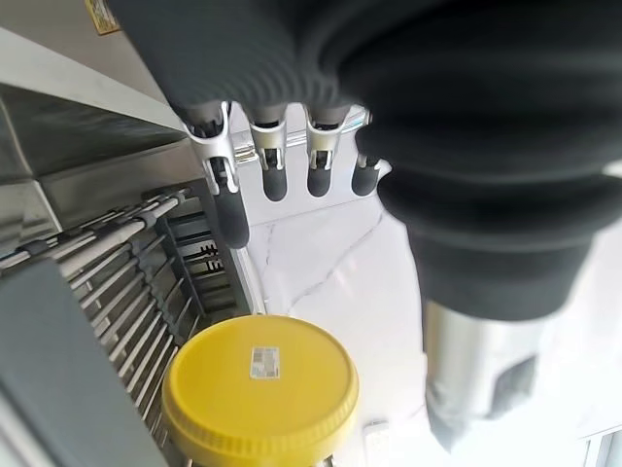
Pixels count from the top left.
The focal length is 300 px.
Relative to the camera, is point (x=387, y=226) farther off than point (x=94, y=377)? Format: JSON
Answer:
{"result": true}
Depth estimate for point (x=454, y=255), please. In cm, please. Format: JSON
Answer:
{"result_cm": 6.5}
40 centimetres: is point (x=245, y=379) farther than that from the camera? Format: JSON
Answer:
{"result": false}
the depth at point (x=99, y=376) (cm)? Format: JSON
Answer:
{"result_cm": 10.6}
Which one is farther, camera-wise: point (x=294, y=69) or point (x=84, y=105)? Format: JSON
Answer:
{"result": "point (x=84, y=105)"}
Estimate the distance that separates point (x=245, y=379) and point (x=294, y=69). In cm, please. Format: JSON
Answer:
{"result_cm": 28.2}
